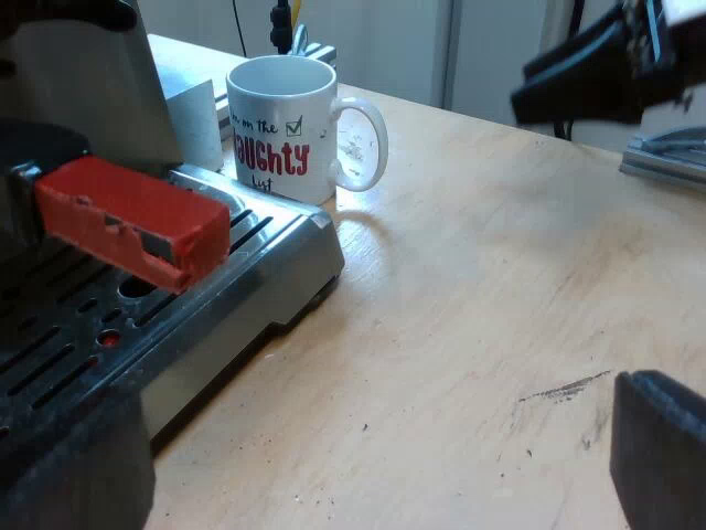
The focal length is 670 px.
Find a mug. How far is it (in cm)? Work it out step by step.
Location: (289, 124)
Endpoints: (233, 137), (382, 120)
Size in pixels = sqrt((382 - 233)^2 + (137 - 120)^2) = 150 px
Physical size ≈ 11.3 cm
Depth = focal length * physical size / size in pixels = 670 * 11.3 / 150 = 50.5 cm
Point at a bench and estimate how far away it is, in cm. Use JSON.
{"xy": [473, 321], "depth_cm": 42.6}
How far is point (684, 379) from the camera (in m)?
0.390
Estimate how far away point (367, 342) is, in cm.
40.9
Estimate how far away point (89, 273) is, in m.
0.366
